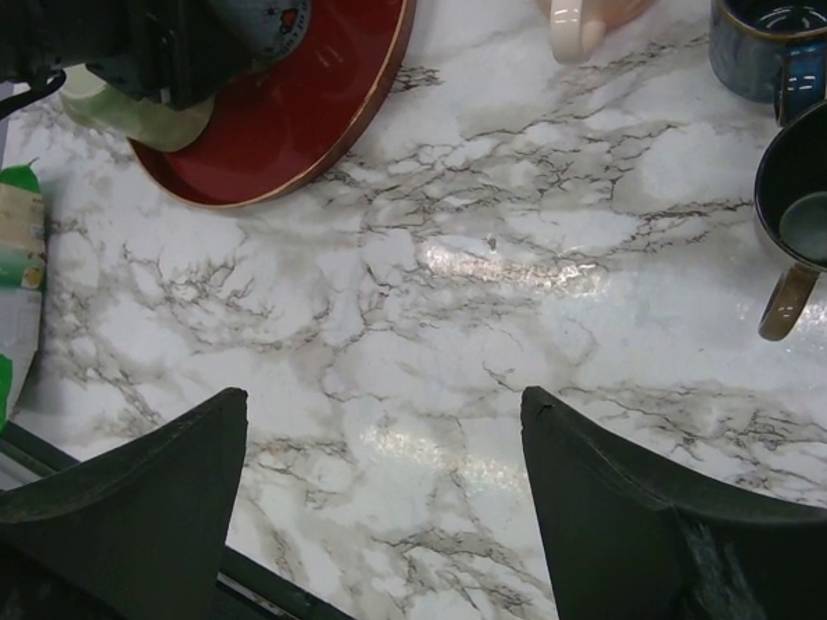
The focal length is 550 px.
<question>Is the navy mug @ (776, 42) to the gripper's left or to its right?</question>
<answer>Right</answer>
<question>Is the pale pink ceramic mug @ (582, 17) to the gripper's left or to its right?</question>
<answer>Right</answer>
<question>Is the brown mug @ (799, 179) to the gripper's left or to its right?</question>
<answer>Right</answer>
